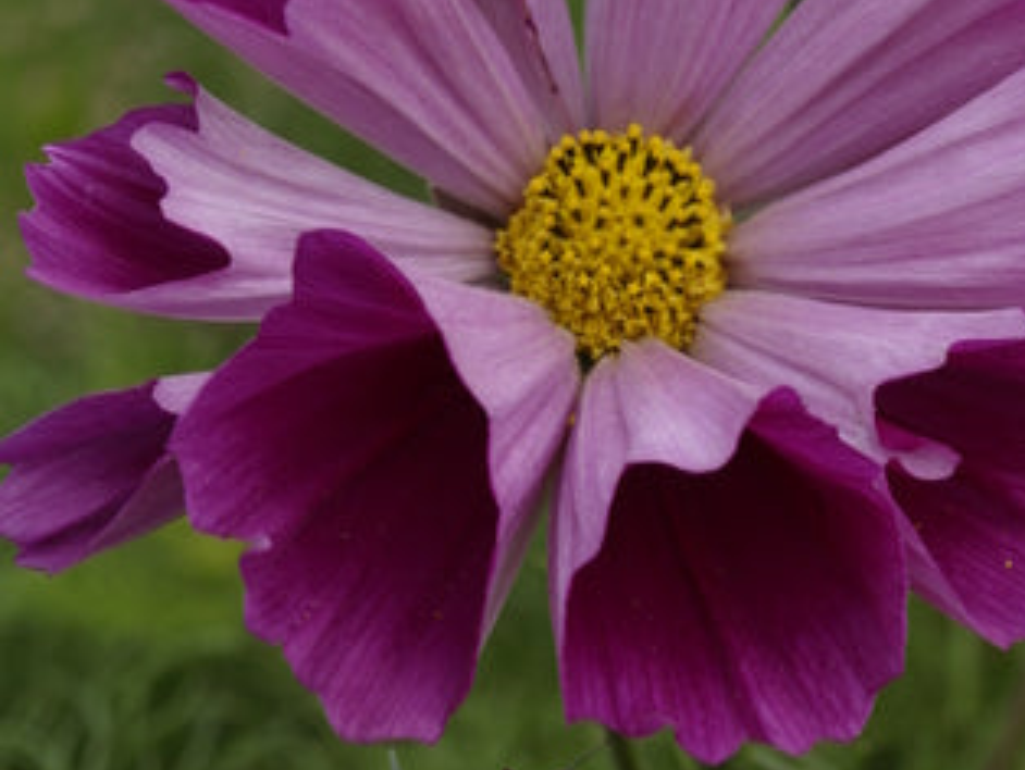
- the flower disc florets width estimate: 1.3 centimeters
